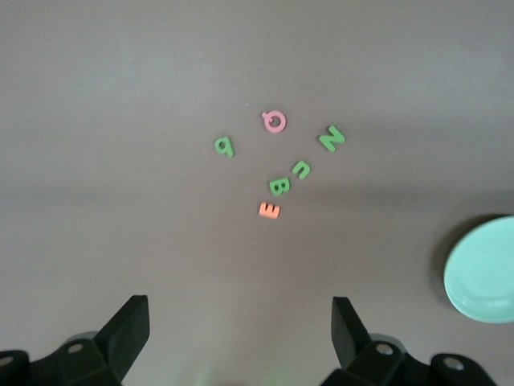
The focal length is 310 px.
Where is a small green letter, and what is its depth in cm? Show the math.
Location: (327, 141)
Endpoints: (324, 146), (339, 131)
Size in the image = √((339 - 324)² + (146 - 131)²) = 21 px
Physical size ≈ 3.2 cm
Distance from the camera = focal length × physical size / size in the image = 310 × 3.2 / 21 = 47.2 cm
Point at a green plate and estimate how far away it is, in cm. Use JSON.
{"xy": [479, 269], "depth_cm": 54.0}
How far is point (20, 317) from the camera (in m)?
0.62
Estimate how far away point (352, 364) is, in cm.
9.7
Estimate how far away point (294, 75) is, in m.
0.47
